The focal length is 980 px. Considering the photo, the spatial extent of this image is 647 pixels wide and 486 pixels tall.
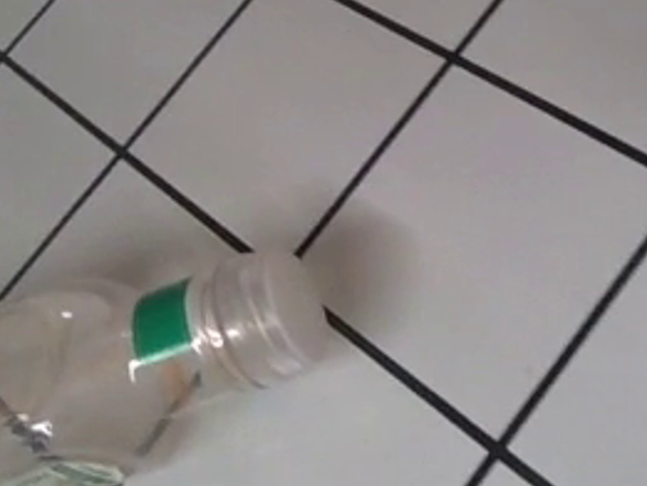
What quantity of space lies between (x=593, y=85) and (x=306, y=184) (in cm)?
10.8

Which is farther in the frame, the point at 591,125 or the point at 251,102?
the point at 251,102

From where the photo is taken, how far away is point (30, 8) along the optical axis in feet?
1.525

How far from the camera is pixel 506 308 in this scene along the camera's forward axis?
30.4 centimetres

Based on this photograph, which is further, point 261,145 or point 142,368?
point 261,145

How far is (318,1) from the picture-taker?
0.389 metres

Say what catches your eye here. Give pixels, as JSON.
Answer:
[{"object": "green neck band", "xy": [162, 323]}]

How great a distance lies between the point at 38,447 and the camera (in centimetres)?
30.1

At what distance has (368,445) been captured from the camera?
307 millimetres

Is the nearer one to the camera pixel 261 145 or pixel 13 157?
pixel 261 145

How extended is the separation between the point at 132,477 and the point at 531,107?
0.183 meters

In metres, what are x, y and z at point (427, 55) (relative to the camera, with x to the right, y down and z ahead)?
(0.038, -0.069, 0.355)

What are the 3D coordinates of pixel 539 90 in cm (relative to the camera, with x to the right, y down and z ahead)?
(7.4, -5.2, 32.9)

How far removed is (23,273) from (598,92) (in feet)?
0.763

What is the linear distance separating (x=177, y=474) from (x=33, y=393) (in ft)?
0.195

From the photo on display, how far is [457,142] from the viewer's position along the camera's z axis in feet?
1.100

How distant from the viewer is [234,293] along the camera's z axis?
0.292 m

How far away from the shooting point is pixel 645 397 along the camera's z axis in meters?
0.275
